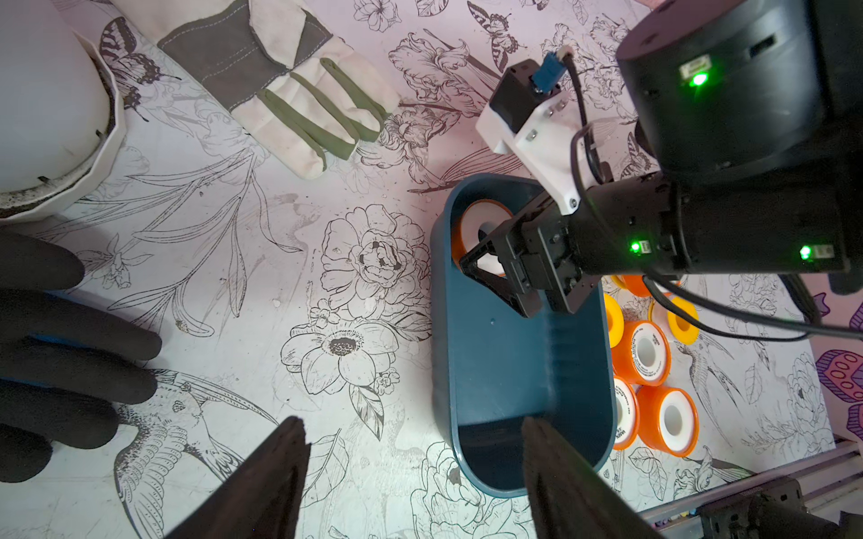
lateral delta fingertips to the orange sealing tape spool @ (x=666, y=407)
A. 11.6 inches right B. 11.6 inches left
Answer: A
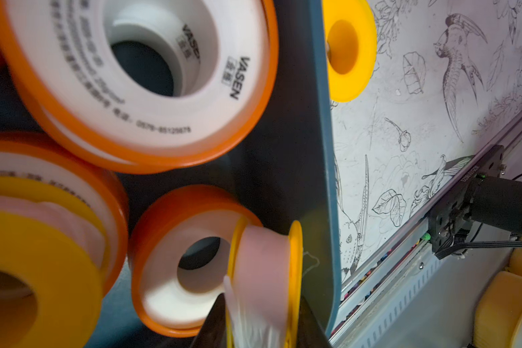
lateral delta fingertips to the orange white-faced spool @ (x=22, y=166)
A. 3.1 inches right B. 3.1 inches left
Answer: B
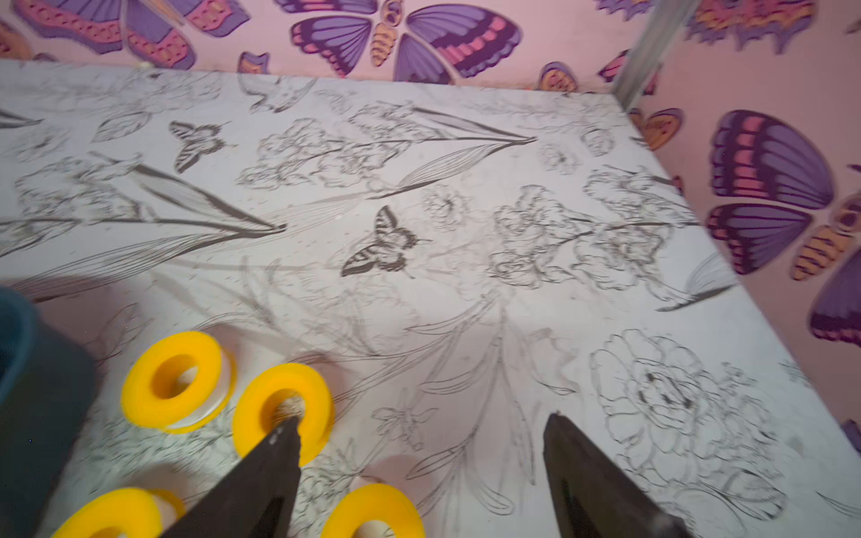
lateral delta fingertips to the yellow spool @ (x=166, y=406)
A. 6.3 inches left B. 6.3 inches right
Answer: A
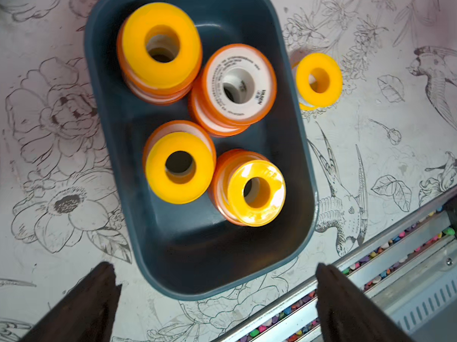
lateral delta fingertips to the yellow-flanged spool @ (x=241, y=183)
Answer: 0.8 inches right.
